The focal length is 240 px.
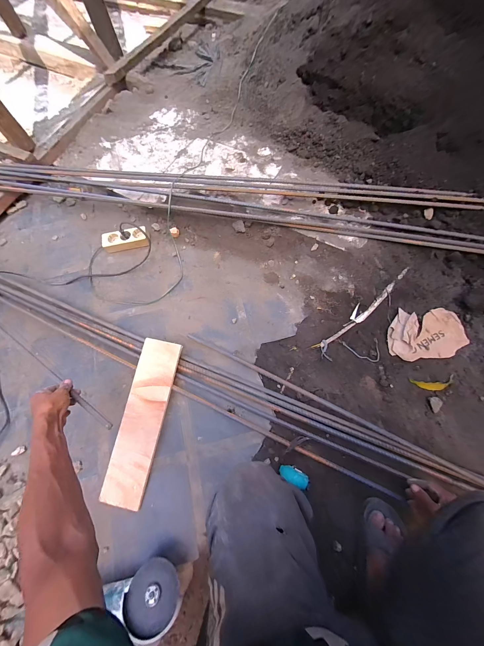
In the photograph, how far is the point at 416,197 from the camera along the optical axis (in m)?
0.74

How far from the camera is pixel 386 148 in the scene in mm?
799

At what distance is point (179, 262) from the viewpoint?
0.83 metres

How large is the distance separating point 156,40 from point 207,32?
1.024 feet

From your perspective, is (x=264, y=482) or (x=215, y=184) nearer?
(x=264, y=482)

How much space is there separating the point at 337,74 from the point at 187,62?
781 mm

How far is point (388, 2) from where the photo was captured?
2.186ft

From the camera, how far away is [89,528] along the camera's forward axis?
0.33m

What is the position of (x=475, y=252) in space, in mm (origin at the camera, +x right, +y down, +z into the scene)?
(681, -207, 708)

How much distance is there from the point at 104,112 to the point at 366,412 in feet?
4.95

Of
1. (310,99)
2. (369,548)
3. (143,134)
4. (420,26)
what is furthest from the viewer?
(143,134)

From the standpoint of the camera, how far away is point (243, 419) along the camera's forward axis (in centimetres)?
63.8

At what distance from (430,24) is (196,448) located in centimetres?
130.0

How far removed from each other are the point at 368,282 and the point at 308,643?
72.4 centimetres

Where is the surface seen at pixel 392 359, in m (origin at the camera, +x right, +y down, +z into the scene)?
(0.427, 0.103, 0.688)

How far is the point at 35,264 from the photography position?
0.86 metres

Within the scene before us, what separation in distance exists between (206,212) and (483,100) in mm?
840

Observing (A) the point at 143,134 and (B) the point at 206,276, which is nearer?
(B) the point at 206,276

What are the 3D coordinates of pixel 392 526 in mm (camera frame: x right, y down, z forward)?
(345, 466, 556)

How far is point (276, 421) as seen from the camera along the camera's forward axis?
2.112 ft

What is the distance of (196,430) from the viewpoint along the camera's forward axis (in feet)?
2.13

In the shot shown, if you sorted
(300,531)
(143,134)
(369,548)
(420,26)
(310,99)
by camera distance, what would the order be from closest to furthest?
(300,531)
(369,548)
(420,26)
(310,99)
(143,134)
